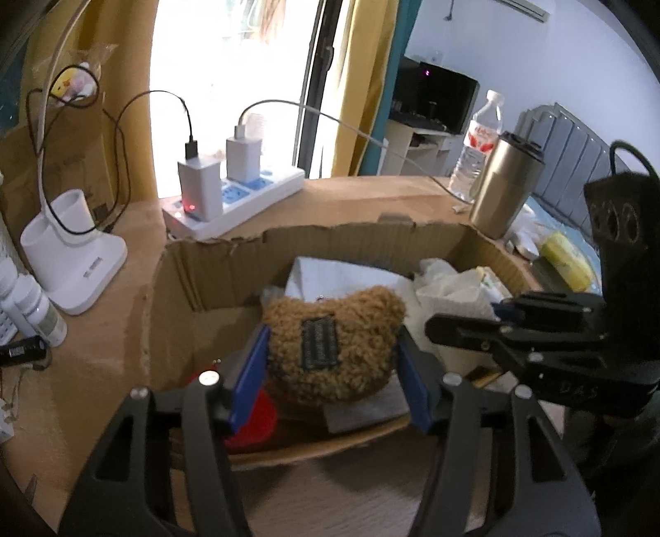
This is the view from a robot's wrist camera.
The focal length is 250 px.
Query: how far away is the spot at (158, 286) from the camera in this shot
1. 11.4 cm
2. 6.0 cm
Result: 1
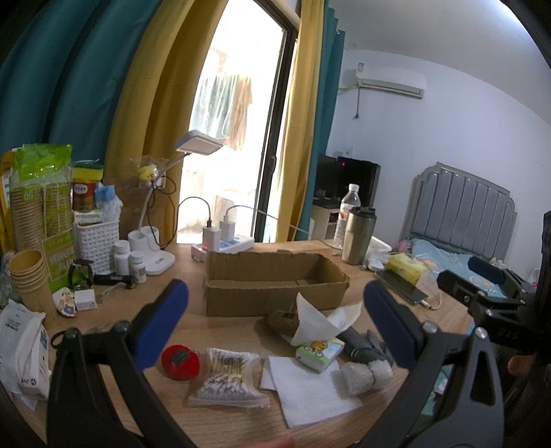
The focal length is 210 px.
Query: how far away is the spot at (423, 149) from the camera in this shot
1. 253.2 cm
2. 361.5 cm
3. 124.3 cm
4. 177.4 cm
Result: 4
